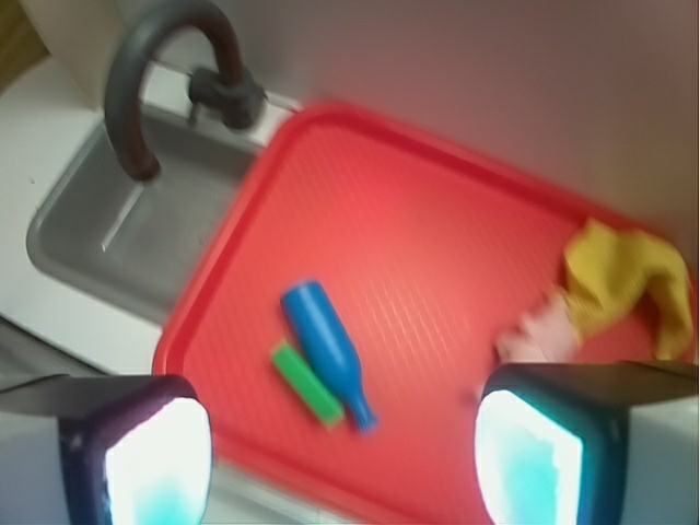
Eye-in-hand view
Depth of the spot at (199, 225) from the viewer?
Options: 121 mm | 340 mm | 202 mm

340 mm

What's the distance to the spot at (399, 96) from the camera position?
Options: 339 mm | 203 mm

339 mm

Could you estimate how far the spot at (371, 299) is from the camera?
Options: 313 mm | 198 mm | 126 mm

313 mm

